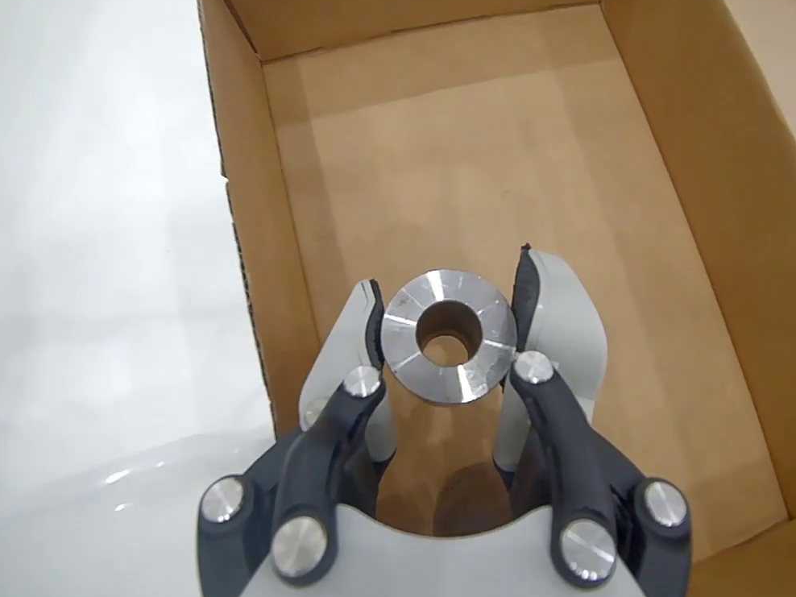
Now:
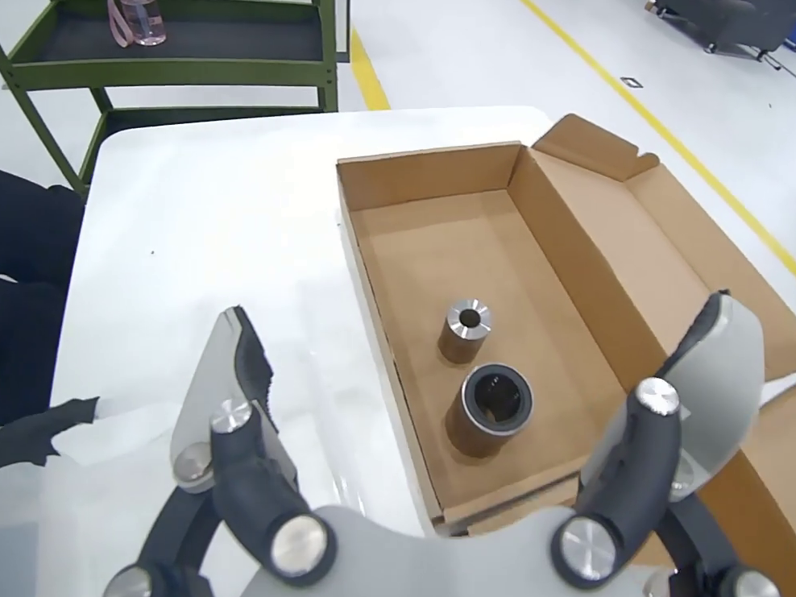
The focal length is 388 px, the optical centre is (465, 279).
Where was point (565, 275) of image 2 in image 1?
[701, 212]
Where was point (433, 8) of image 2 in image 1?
out of view
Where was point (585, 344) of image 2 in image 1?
[717, 359]
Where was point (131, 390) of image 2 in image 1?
out of view
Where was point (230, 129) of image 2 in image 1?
out of view
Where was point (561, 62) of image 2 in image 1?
out of view
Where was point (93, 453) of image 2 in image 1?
out of view
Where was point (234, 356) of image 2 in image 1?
moved
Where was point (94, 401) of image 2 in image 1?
out of view
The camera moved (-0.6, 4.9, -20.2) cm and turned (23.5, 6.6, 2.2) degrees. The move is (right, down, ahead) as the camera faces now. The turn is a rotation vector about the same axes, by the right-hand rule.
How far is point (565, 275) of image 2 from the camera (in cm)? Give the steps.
Match in image 1: (701, 212)
Lens distortion: small
Corrected for the turn = (701, 212) rotated by (-23.5, -6.6, -2.2) degrees = (646, 365)
Shift in y = 365 − 275 = 90 px
Pixels from centre = 365 − 279 = 86 px
Depth = (focal length × move down − pixels from centre × move ahead) / shift = (388 × 4.9 − 86 × (-20.2)) / 90 = (1901.2 − (-1737.2)) / 90 = 3638.4 / 90 = 40.4 cm
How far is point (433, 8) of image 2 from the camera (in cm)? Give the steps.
Match in image 1: out of view, so can't triangulate
Depth ≈ 225.6 cm
